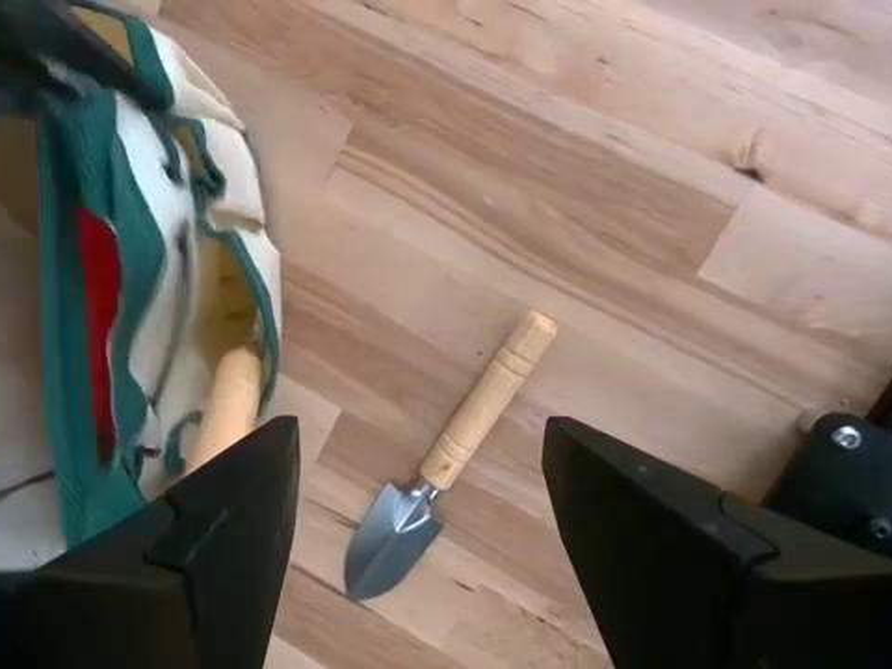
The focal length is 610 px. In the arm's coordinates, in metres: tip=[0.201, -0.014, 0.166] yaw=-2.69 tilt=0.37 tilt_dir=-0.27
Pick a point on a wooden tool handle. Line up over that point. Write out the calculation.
Wooden tool handle: pixel (523, 350)
Where the gripper would land: (507, 335)
Gap right in the picture ≈ 0.007 m
Gap up in the picture ≈ -0.006 m
Picture right, in the arm's axes = (cos(yaw), sin(yaw)) = (cos(-2.69), sin(-2.69)) = (-0.900, -0.436)
Picture up, in the arm's axes = (-sin(yaw), cos(yaw)) = (0.436, -0.900)
Move = gap right × picture right + gap up × picture up = 0.007 × (-0.900, -0.436) + (-0.006) × (0.436, -0.900) = (-0.009, 0.002) m
Target = tip + move = (0.201, -0.014) + (-0.009, 0.002) = (0.192, -0.012) m
Distance to move = √((-0.009)² + 0.002²) = 0.009 m
Already lined up (within 0.02 m)? 0.009 < 0.02, so yes
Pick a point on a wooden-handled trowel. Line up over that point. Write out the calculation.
Wooden-handled trowel: pixel (398, 526)
Where the gripper would land: (507, 335)
Gap right in the picture ≈ -0.048 m
Gap up in the picture ≈ -0.094 m
Picture right, in the arm's axes = (cos(yaw), sin(yaw)) = (cos(-2.69), sin(-2.69)) = (-0.900, -0.436)
Picture up, in the arm's axes = (-sin(yaw), cos(yaw)) = (0.436, -0.900)
Move = gap right × picture right + gap up × picture up = -0.048 × (-0.900, -0.436) + (-0.094) × (0.436, -0.900) = (0.002, 0.106) m
Target = tip + move = (0.201, -0.014) + (0.002, 0.106) = (0.203, 0.092) m
Distance to move = √(0.002² + 0.106²) = 0.106 m
Already lined up (within 0.02 m)? 0.106 ≥ 0.02, so no
